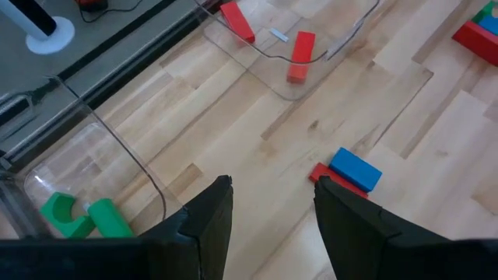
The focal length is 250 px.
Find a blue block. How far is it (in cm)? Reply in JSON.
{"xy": [359, 172], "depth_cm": 31.7}
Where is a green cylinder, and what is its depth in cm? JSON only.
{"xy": [111, 224], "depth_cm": 30.6}
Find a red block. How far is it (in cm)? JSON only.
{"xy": [305, 40], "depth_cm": 40.7}
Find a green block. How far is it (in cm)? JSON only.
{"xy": [75, 229], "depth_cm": 30.5}
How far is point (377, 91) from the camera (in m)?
0.388
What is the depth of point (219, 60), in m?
0.424
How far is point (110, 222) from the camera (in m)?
0.307
